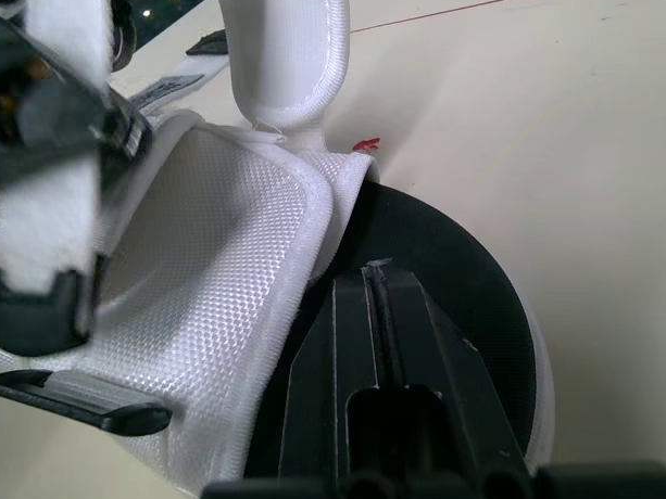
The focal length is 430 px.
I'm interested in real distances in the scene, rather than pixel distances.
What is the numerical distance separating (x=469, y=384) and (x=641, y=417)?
0.082 m

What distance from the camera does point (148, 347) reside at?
0.288 feet

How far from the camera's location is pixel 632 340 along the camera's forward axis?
0.122 m

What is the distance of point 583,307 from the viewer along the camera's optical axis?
13.3cm

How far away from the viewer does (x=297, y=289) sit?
0.088m

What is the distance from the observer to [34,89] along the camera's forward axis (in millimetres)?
67

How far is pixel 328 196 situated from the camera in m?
0.103

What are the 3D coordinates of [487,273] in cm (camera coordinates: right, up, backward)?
(3.7, -0.6, -10.2)

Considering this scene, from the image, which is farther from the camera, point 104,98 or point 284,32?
point 284,32

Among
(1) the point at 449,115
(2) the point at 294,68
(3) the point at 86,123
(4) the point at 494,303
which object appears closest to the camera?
(3) the point at 86,123

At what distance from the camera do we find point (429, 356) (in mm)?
63

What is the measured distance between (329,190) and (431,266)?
0.106 ft

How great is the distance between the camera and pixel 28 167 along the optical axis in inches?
2.71

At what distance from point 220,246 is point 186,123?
0.129 ft

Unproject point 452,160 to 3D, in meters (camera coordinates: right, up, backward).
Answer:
(0.057, 0.043, -0.202)

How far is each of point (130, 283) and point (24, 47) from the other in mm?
50

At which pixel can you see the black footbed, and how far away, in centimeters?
[467, 286], 10.1 centimeters

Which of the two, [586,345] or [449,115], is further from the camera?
[449,115]
